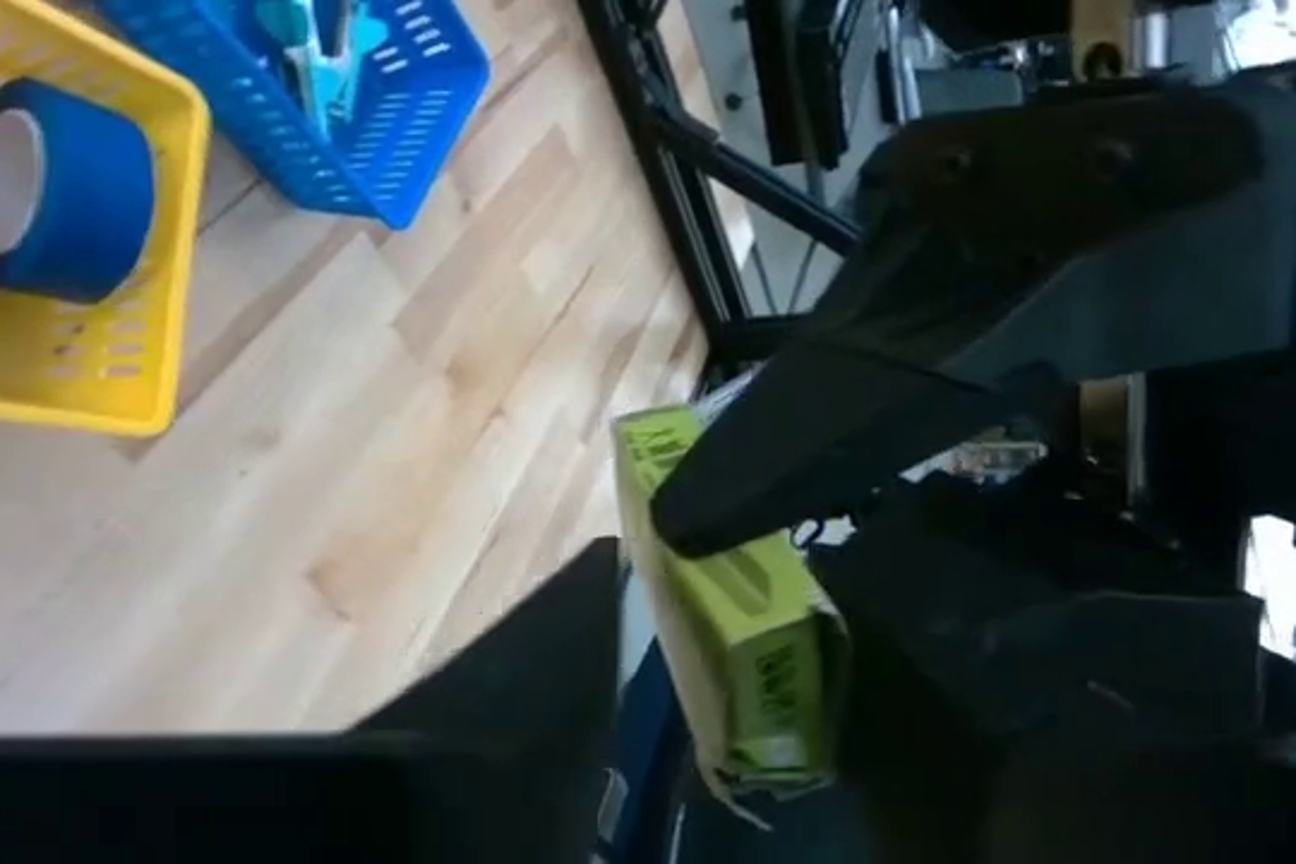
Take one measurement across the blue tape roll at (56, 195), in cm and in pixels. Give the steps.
True size ≈ 5.7 cm
Edge pixels: (30, 292), (85, 100)
Size in the image = √((85 − 30)² + (292 − 100)²) = 200 px
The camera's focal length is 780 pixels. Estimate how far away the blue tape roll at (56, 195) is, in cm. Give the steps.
Distance from the camera = focal length × true size ÷ size in the image = 780 × 5.7 ÷ 200 = 22.2 cm
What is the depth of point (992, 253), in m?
0.112
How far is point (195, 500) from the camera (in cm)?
30.1
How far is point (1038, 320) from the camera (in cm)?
9.5
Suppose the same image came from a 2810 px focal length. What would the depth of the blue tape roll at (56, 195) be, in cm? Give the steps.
Distance from the camera = focal length × true size ÷ size in the image = 2810 × 5.7 ÷ 200 = 80.1 cm
